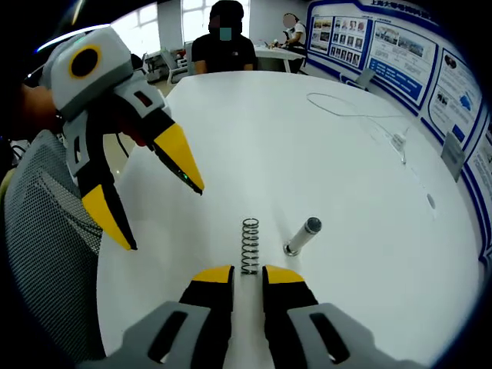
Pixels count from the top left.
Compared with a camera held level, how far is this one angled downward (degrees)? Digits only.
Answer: 52
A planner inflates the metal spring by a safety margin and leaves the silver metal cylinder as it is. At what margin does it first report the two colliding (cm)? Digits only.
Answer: 2.4
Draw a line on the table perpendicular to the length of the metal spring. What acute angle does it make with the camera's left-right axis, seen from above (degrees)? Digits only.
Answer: 0
